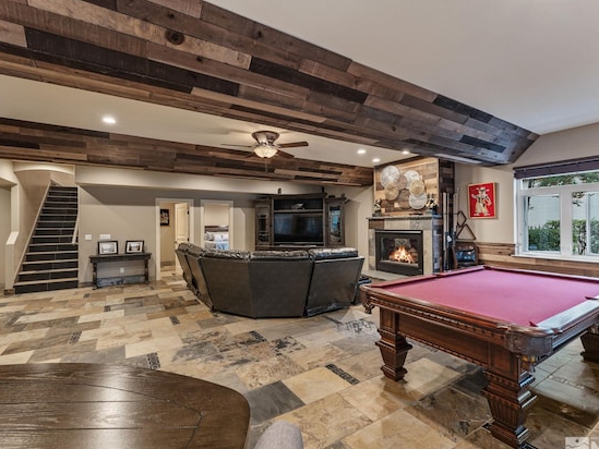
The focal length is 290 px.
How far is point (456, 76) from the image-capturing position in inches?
109

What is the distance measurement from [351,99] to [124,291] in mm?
5689

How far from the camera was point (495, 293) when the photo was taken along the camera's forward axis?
263 centimetres

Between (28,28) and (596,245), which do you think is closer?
(28,28)

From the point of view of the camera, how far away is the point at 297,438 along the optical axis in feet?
2.58

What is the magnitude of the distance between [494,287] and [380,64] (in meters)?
2.29

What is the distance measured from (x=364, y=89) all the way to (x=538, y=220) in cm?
431

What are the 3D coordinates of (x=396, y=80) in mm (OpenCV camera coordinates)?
(892, -1344, 2772)

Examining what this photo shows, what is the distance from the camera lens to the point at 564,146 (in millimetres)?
4658

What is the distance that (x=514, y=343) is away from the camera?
168 centimetres

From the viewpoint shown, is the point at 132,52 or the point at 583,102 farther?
the point at 583,102

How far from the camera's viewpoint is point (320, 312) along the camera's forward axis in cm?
444

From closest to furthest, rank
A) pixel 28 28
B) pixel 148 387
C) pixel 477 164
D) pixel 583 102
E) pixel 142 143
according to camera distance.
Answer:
pixel 148 387 < pixel 28 28 < pixel 583 102 < pixel 142 143 < pixel 477 164

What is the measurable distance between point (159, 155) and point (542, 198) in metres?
6.40

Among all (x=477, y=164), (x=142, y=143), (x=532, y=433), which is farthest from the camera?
(x=477, y=164)

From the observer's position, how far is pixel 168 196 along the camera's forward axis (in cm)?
719

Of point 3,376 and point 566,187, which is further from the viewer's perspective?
point 566,187

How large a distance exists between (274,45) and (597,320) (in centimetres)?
307

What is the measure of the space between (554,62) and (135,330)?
5260 millimetres

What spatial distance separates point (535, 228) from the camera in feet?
17.0

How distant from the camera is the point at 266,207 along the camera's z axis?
8306mm

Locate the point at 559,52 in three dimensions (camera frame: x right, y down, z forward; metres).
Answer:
(2.10, -1.40, 2.51)

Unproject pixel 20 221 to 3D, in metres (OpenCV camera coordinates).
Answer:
(-5.96, -0.06, 5.88)
